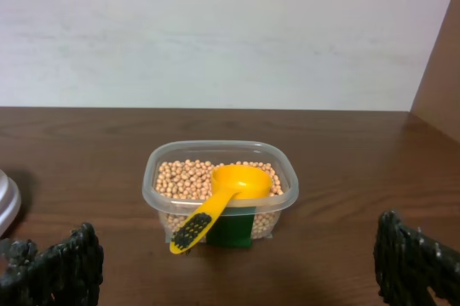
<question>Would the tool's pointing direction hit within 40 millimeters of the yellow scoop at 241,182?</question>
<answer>no</answer>
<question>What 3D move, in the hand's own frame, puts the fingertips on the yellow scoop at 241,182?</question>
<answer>right 11 millimeters; down 79 millimeters; forward 180 millimeters</answer>
